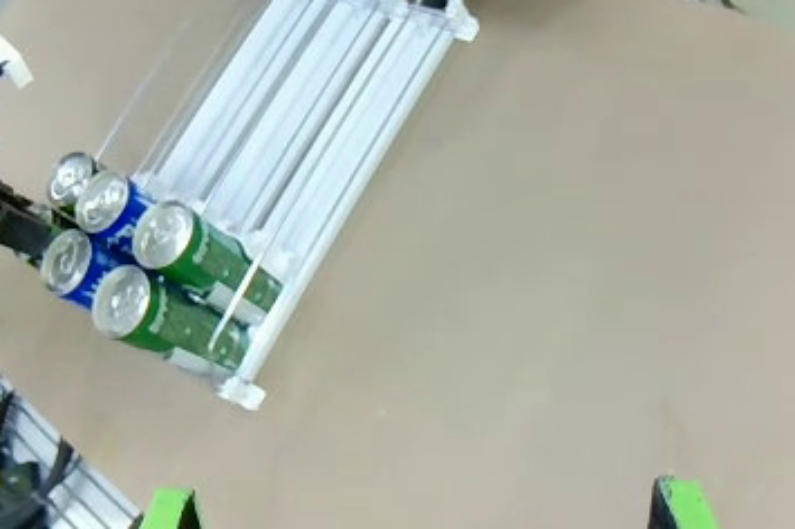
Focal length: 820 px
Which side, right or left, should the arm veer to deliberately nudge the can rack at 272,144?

left

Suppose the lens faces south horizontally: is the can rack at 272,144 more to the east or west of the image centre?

east

